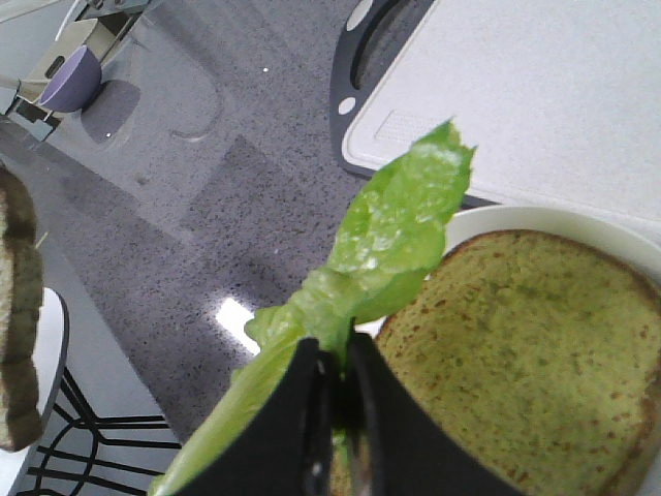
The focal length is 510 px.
The camera sees pixel x=518, y=295 at a depth of 19.2 centimeters.
Between pixel x=634, y=404 and pixel x=376, y=470, the distance is 12.1 centimeters.
Of pixel x=536, y=160 and pixel x=376, y=470, the one in front from the camera's view is pixel x=376, y=470.
